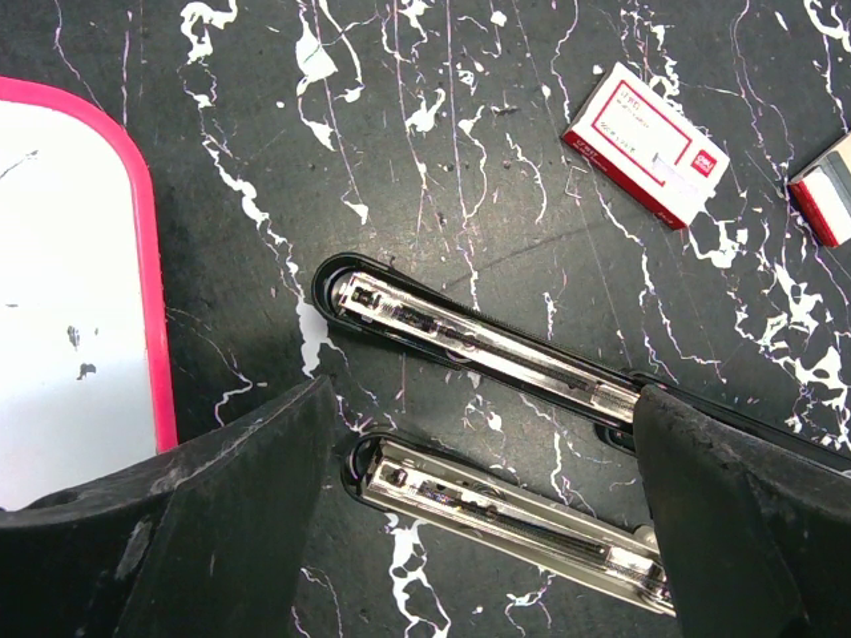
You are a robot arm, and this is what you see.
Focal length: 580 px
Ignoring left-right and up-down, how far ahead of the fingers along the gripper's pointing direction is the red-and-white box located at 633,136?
roughly 140 millimeters
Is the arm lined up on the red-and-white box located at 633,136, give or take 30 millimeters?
nope
